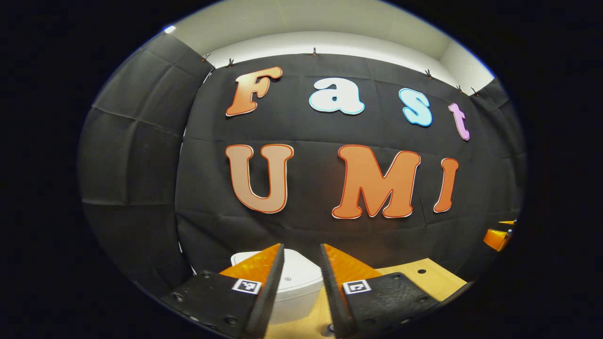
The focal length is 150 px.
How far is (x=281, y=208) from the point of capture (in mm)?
589

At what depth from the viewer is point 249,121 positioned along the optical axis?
2.061 feet

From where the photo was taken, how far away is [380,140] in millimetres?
540

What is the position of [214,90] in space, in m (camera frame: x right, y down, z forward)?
(-0.525, -0.560, 0.658)

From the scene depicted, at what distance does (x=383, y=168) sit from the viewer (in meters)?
0.535

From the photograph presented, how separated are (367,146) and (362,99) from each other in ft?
0.844

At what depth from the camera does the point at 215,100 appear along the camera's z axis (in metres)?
0.659

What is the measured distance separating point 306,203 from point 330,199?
95mm

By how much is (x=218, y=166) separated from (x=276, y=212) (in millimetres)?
369

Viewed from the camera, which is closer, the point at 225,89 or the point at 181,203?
the point at 181,203

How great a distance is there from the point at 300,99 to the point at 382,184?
0.536 m

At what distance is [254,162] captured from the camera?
2.013ft

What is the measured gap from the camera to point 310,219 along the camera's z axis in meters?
0.576

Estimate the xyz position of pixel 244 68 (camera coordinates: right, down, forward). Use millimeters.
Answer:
(-349, -723, 660)

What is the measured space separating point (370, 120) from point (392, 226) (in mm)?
524

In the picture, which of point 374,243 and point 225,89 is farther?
point 225,89

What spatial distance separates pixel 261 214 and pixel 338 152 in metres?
0.433

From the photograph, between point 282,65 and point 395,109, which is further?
point 282,65

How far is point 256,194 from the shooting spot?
60.7 centimetres

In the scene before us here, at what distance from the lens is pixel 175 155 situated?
0.561 meters

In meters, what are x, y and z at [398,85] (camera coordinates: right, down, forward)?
(0.499, -0.509, 0.527)
